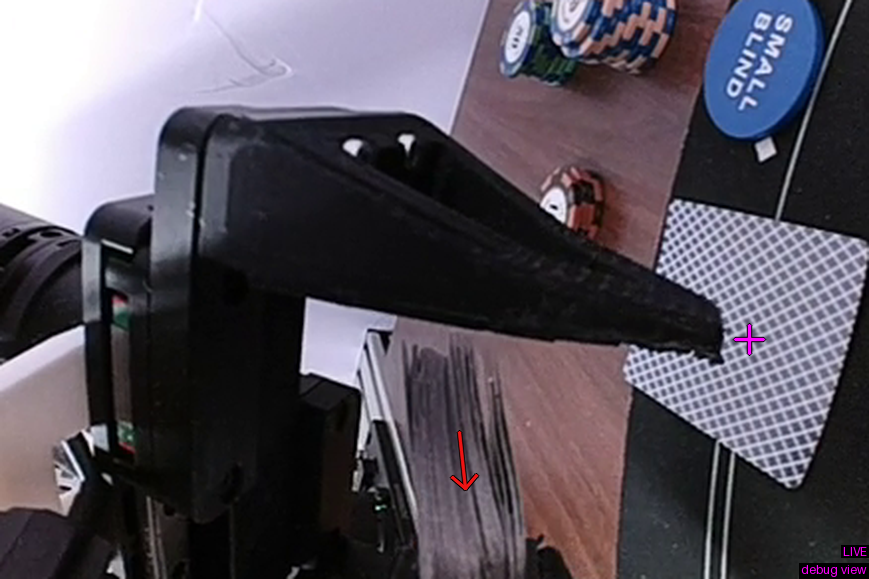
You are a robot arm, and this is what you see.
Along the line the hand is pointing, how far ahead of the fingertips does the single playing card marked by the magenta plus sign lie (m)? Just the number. 0.079
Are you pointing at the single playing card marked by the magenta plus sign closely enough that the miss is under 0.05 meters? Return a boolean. false
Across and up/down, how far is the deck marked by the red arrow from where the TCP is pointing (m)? left by 0.002 and up by 0.017
